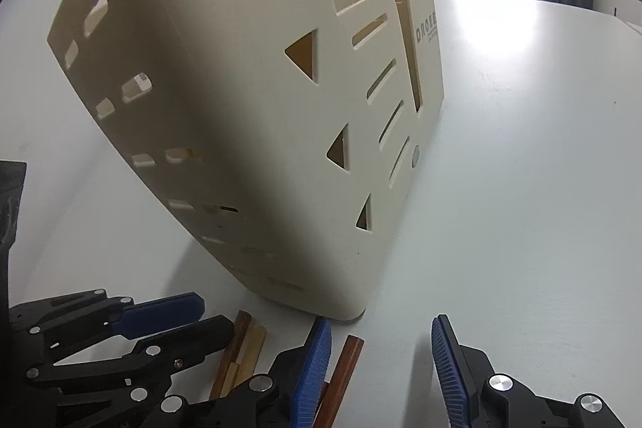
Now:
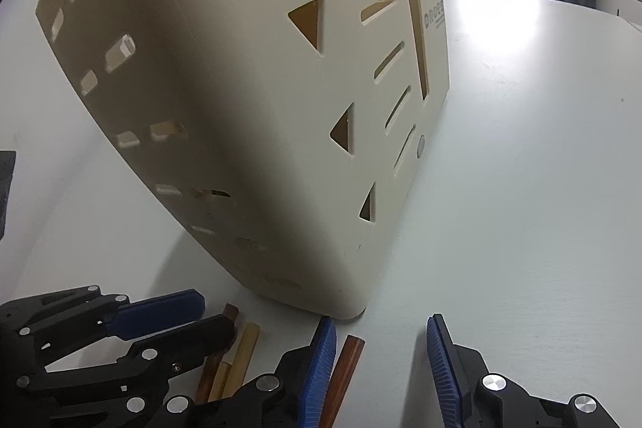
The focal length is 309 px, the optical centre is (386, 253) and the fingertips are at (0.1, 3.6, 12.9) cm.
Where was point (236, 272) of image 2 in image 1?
[243, 276]
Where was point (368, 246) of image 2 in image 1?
[366, 252]
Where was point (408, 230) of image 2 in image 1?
[406, 237]
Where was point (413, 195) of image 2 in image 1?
[410, 203]
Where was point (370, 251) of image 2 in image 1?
[368, 256]
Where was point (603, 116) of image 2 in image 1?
[597, 121]
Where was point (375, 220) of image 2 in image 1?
[372, 228]
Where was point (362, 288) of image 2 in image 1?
[361, 290]
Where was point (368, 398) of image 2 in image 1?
[368, 398]
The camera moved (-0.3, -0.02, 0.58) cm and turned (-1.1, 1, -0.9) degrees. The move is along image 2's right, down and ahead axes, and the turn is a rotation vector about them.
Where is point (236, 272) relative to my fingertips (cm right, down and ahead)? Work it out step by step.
Match in image 1: (243, 276)
Lens distortion: too large to triangulate
Depth by eye ≈ 11.9 cm
Right of the camera ≈ -6.3 cm
Down from the camera ≈ 0.8 cm
Offset = (right, down, depth) − fingertips = (-6.3, 0.8, 11.9) − (0.1, 3.6, 12.9) = (-6.4, -2.8, -1.0) cm
If I closed now, would that point be between the fingertips? no
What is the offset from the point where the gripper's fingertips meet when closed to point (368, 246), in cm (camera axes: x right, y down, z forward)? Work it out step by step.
Match in image 1: (366, 252)
Lens distortion: small
Without the rotation = (366, 252) rotated by (1.1, -1, 0.9) degrees = (361, 246)
Disparity in x = 361 − 368 = -7 px, too small to triangulate
Depth by eye ≈ 11.9 cm
Right of the camera = (x − centre x) × depth ÷ focal length = (368 − 386) × 11.9 ÷ 309 = -0.7 cm
Down from the camera = (y − centre y) × depth ÷ focal length = (246 − 253) × 11.9 ÷ 309 = -0.3 cm
Offset = (right, down, depth) − fingertips = (-0.7, -0.3, 11.9) − (0.1, 3.6, 12.9) = (-0.8, -3.9, -1.0) cm
If I closed now, would that point be between the fingertips? no
